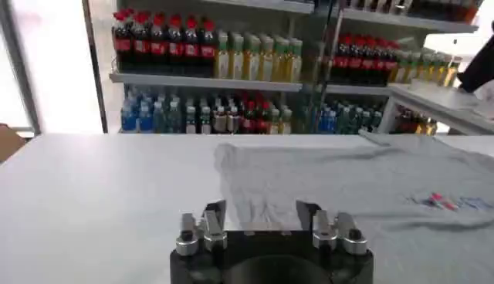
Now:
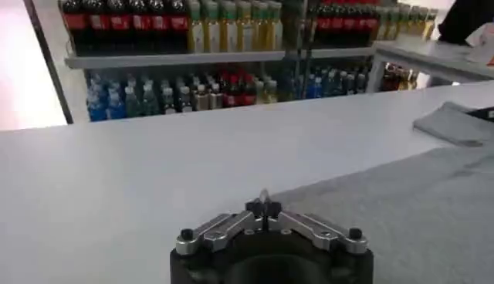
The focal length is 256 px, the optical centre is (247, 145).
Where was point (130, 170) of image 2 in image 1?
[128, 171]
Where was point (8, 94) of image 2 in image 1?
[62, 95]
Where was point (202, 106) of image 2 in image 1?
[220, 126]
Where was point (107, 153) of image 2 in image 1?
[116, 157]
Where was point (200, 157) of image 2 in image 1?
[180, 168]
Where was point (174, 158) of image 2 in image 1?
[161, 167]
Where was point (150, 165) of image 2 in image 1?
[143, 169]
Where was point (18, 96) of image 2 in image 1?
[70, 98]
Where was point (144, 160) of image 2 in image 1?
[140, 165]
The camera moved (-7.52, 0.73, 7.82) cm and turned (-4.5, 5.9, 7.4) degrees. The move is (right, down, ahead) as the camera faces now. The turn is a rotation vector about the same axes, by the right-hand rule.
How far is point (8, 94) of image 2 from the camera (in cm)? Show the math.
In image 1: (62, 95)
Lens distortion: small
Without the rotation = (62, 95) rotated by (4.5, -5.9, -7.4) degrees = (8, 97)
Shift in y = 97 - 94 = 3 px, too small to triangulate
Estimated depth ≈ 144.5 cm
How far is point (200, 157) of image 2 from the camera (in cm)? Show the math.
In image 1: (180, 168)
Lens distortion: small
Without the rotation = (180, 168) rotated by (4.5, -5.9, -7.4) degrees = (154, 159)
Shift in x = 154 - 200 = -46 px
Pixels from centre = 154 - 247 = -93 px
Depth = (focal length * move right - pixels from centre * move ahead) / shift = (256 * (-7.52) - (-93) * 7.82) / (-46) = (-1925.12 - (-727.26)) / (-46) = -1197.86 / (-46) = 26.0 cm
